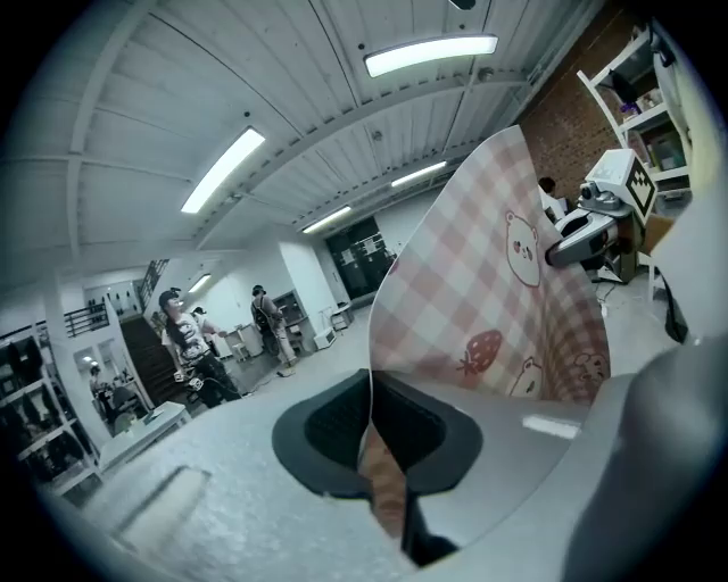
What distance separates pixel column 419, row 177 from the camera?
3.91 metres

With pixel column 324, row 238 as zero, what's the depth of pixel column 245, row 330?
-1.85 metres

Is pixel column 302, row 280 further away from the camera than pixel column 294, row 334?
yes

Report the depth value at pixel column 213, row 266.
3.68 metres

